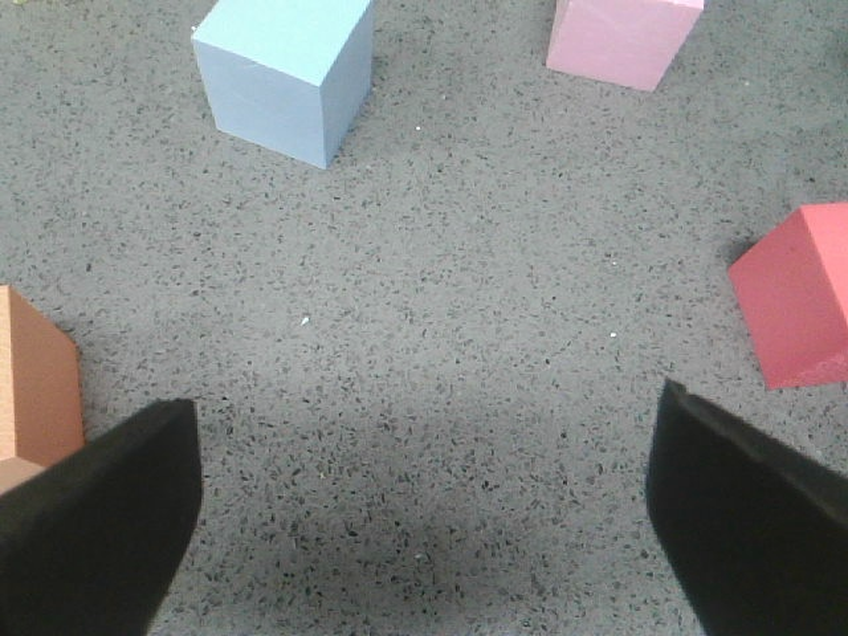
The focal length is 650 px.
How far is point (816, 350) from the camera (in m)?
0.266
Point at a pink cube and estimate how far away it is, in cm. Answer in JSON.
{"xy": [790, 278], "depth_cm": 27.9}
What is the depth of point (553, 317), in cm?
30.4
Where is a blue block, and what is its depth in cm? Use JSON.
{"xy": [284, 65], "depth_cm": 27.5}
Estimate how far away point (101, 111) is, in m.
0.329
